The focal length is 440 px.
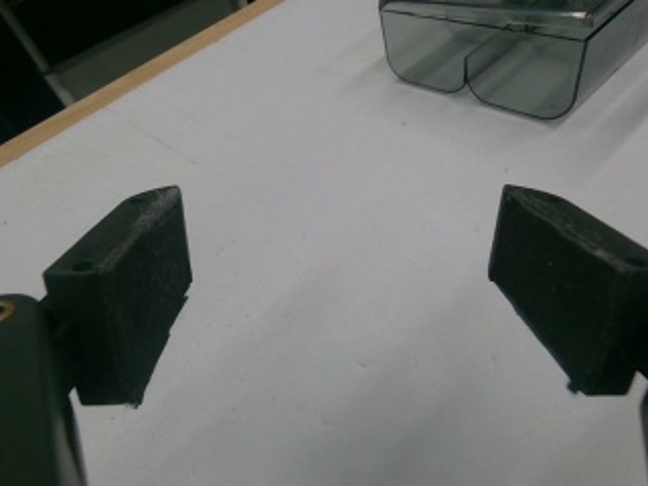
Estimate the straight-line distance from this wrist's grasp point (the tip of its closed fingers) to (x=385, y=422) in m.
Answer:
0.077

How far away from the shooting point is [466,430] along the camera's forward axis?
0.455ft

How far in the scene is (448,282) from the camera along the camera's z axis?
0.580 ft

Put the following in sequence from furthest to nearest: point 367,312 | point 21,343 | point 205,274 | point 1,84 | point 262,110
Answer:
point 1,84 → point 262,110 → point 205,274 → point 367,312 → point 21,343

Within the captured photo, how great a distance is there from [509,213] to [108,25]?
1717 millimetres

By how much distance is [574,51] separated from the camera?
0.198 m

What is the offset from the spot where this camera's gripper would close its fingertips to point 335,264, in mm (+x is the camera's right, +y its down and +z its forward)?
(2, 14, 88)

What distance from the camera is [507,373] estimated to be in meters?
0.148

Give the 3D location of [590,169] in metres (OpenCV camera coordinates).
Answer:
(0.121, -0.034, 0.200)

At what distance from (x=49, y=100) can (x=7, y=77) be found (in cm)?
12.8

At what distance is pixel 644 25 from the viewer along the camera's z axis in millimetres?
239

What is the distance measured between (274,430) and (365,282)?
0.225 ft

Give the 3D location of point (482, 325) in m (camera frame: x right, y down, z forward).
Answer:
(0.058, 0.030, 0.161)

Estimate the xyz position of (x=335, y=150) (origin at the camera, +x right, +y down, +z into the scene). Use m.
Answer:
(0.006, -0.053, 0.252)

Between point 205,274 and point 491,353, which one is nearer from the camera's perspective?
point 491,353

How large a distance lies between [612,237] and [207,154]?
0.242 m

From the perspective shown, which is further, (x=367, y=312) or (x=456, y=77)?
(x=456, y=77)

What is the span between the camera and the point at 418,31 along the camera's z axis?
0.257 meters

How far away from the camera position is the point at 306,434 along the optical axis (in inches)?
5.87

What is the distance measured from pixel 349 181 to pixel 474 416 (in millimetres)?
131

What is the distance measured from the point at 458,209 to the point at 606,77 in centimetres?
12.3

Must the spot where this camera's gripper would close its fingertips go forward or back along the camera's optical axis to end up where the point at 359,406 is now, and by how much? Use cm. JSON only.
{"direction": "forward", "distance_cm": 4.4}

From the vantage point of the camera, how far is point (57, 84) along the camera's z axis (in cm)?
141.2

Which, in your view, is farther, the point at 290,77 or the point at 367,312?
the point at 290,77

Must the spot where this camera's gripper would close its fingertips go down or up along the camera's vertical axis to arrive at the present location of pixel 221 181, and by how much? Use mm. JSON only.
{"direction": "up", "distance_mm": 32}

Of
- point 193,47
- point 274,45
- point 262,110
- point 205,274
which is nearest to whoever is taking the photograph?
point 205,274

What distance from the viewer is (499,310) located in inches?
6.44
